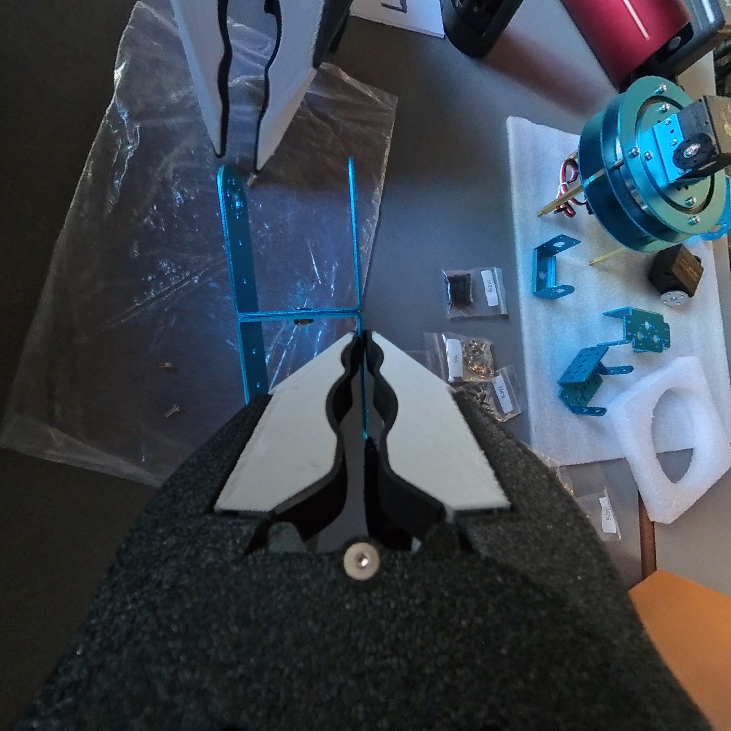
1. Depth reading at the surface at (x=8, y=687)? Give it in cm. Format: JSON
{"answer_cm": 14.8}
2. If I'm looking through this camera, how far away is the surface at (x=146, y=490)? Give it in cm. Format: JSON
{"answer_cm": 17.2}
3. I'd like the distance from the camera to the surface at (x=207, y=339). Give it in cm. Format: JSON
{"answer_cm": 18.9}
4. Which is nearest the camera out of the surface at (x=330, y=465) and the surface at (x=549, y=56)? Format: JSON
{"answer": "surface at (x=330, y=465)"}
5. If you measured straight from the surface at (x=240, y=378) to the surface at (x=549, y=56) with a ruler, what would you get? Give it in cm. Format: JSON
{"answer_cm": 42.6}
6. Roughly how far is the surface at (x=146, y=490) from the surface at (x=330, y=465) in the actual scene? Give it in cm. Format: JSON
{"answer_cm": 15.9}
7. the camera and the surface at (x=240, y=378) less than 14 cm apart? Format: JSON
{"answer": false}
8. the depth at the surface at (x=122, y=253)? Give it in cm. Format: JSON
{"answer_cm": 17.9}
